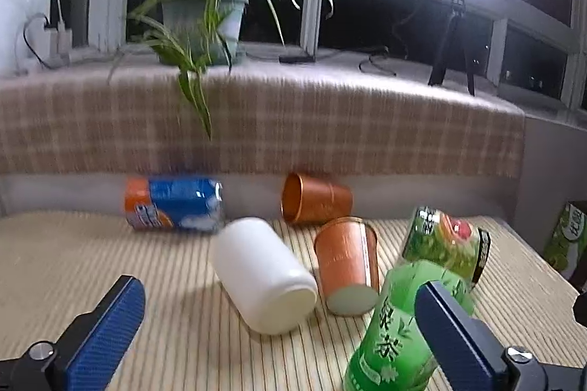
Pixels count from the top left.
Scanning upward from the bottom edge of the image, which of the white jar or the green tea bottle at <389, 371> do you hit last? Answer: The white jar
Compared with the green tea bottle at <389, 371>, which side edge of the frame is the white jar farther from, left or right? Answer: Right
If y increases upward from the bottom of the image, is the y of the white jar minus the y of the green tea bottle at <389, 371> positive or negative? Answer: Positive
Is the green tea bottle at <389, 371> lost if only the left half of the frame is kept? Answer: Yes
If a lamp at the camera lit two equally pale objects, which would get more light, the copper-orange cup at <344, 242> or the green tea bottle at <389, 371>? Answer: The green tea bottle
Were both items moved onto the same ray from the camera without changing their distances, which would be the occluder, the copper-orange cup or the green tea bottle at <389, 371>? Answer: The green tea bottle
